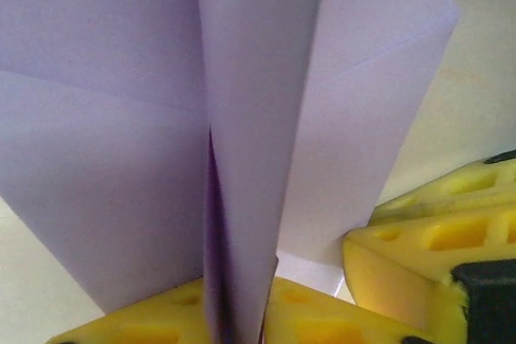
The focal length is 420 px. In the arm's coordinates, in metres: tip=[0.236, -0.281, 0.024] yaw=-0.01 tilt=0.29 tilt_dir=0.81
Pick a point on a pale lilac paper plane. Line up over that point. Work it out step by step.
Pale lilac paper plane: pixel (78, 31)
Spot straight below the gripper: (240, 297)
Offset right in the image ≈ -0.030 m
Offset up in the image ≈ 0.059 m
Image right, in the arm's axes = (cos(yaw), sin(yaw)) = (cos(-0.01), sin(-0.01)) = (1.000, -0.010)
Image up, in the arm's axes = (-sin(yaw), cos(yaw)) = (0.010, 1.000)
Move = offset right * image right + offset up * image up = -0.030 * (1.000, -0.010) + 0.059 * (0.010, 1.000) = (-0.029, 0.059) m
Target = tip + move = (0.236, -0.281) + (-0.029, 0.059) = (0.207, -0.222) m
Distance to move = sqrt((-0.029)^2 + 0.059^2) = 0.066 m
Already lined up (within 0.02 m)? 0.066 >= 0.02, so no
